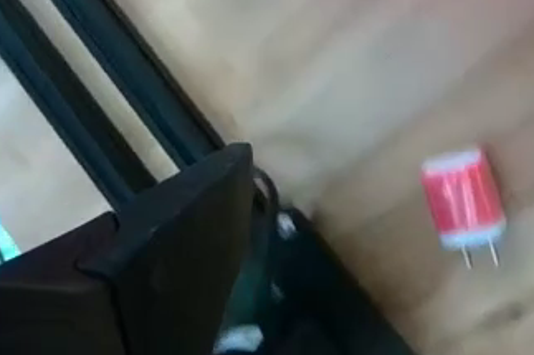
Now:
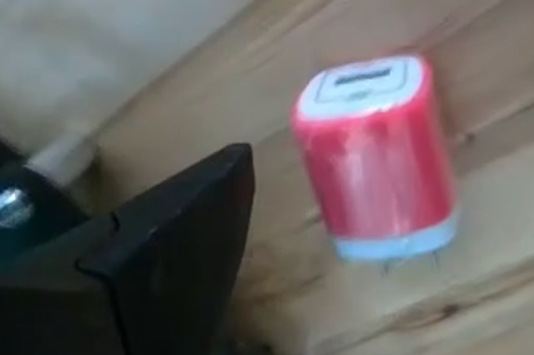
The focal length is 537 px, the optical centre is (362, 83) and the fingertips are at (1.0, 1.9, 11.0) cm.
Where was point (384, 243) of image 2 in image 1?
[466, 235]
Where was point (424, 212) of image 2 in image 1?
[485, 214]
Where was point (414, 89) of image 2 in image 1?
[475, 156]
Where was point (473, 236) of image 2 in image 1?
[524, 254]
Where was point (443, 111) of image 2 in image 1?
[495, 174]
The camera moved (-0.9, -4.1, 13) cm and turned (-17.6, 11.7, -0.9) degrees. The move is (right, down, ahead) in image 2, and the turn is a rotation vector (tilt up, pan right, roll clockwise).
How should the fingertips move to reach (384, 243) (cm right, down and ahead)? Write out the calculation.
Same point in image 1: (466, 235)
Lens distortion: small
Without the rotation = (466, 235) rotated by (17.6, -11.7, 0.9) degrees = (351, 65)
Parallax in y = 65 - 243 = -178 px
Pixels from centre = 65 - 83 = -18 px
Depth = (focal length * move down - pixels from centre * move ahead) / parallax = (537 * (-4.1) - (-18) * 13) / (-178) = (-2201.7 - (-234)) / (-178) = -1967.7 / (-178) = 11.1 cm
Right of the camera = (x - centre x) * depth / focal length = (384 - 362) * 11.1 / 537 = 0.5 cm
Down from the camera = (y - centre y) * depth / focal length = (243 - 83) * 11.1 / 537 = 3.3 cm
From the fingertips = (right, down, depth) - fingertips = (0.5, 3.3, 11.1) - (1.0, 1.9, 11.0) = (-0.5, 1.4, 0.1) cm
Between the fingers? maybe
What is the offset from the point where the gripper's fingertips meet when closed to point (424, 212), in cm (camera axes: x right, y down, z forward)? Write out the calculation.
Same point in image 1: (485, 214)
Lens distortion: small
Without the rotation = (485, 214) rotated by (17.6, -11.7, 0.9) degrees = (370, 46)
Parallax in y = 46 - 212 = -166 px
Pixels from centre = 46 - 83 = -37 px
Depth = (focal length * move down - pixels from centre * move ahead) / parallax = (537 * (-4.1) - (-37) * 13) / (-166) = (-2201.7 - (-481)) / (-166) = -1720.7 / (-166) = 10.4 cm
Right of the camera = (x - centre x) * depth / focal length = (424 - 362) * 10.4 / 537 = 1.2 cm
Down from the camera = (y - centre y) * depth / focal length = (212 - 83) * 10.4 / 537 = 2.5 cm
From the fingertips = (right, down, depth) - fingertips = (1.2, 2.5, 10.4) - (1.0, 1.9, 11.0) = (0.2, 0.6, -0.6) cm
Between the fingers? yes
